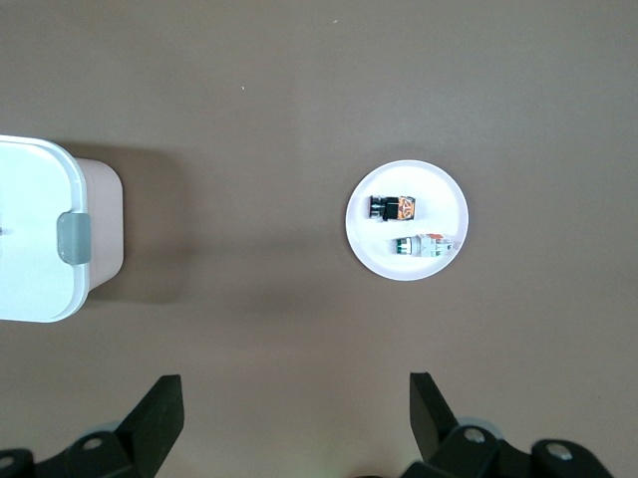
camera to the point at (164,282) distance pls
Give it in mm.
646
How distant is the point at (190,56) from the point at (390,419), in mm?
674
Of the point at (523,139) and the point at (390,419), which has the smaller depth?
point at (523,139)
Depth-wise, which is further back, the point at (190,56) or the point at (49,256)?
point at (190,56)
